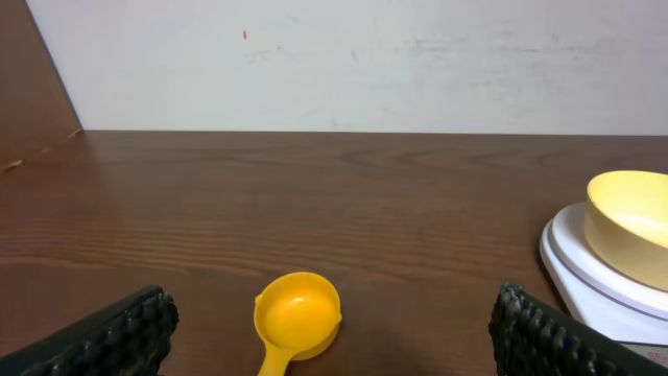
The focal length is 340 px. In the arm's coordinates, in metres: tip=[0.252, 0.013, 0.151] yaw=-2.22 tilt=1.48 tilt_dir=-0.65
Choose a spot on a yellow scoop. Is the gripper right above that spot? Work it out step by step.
Yellow scoop: pixel (297, 303)
Where the gripper would land: below the image
Offset right in the image ≈ -0.033 m
Offset up in the image ≈ 0.127 m
Image right, in the arm's axes = (cos(yaw), sin(yaw)) = (cos(-2.22), sin(-2.22)) = (-0.605, -0.797)
Image up, in the arm's axes = (-sin(yaw), cos(yaw)) = (0.797, -0.605)
Move = offset right * image right + offset up * image up = -0.033 * (-0.605, -0.797) + 0.127 * (0.797, -0.605) = (0.121, -0.051) m
New position = tip + move = (0.252, 0.013) + (0.121, -0.051) = (0.373, -0.038) m
Distance to move = sqrt(0.121^2 + (-0.051)^2) = 0.131 m
Lined up (within 0.02 m)? 0.131 >= 0.02, so no
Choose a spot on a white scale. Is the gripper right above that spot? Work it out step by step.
White scale: pixel (620, 307)
Where the gripper would land: below the image
Offset right in the image ≈ 0.212 m
Offset up in the image ≈ 0.107 m
Image right, in the arm's axes = (cos(yaw), sin(yaw)) = (cos(-2.22), sin(-2.22)) = (-0.605, -0.797)
Image up, in the arm's axes = (-sin(yaw), cos(yaw)) = (0.797, -0.605)
Move = offset right * image right + offset up * image up = 0.212 * (-0.605, -0.797) + 0.107 * (0.797, -0.605) = (-0.043, -0.234) m
New position = tip + move = (0.252, 0.013) + (-0.043, -0.234) = (0.209, -0.221) m
Distance to move = sqrt((-0.043)^2 + (-0.234)^2) = 0.238 m
Lined up (within 0.02 m)? 0.238 >= 0.02, so no
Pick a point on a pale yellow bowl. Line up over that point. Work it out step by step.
Pale yellow bowl: pixel (627, 193)
Where the gripper would land: below the image
Offset right in the image ≈ 0.265 m
Offset up in the image ≈ 0.197 m
Image right, in the arm's axes = (cos(yaw), sin(yaw)) = (cos(-2.22), sin(-2.22)) = (-0.605, -0.797)
Image up, in the arm's axes = (-sin(yaw), cos(yaw)) = (0.797, -0.605)
Move = offset right * image right + offset up * image up = 0.265 * (-0.605, -0.797) + 0.197 * (0.797, -0.605) = (-0.003, -0.330) m
New position = tip + move = (0.252, 0.013) + (-0.003, -0.330) = (0.249, -0.317) m
Distance to move = sqrt((-0.003)^2 + (-0.330)^2) = 0.330 m
Lined up already (within 0.02 m)? 0.330 >= 0.02, so no
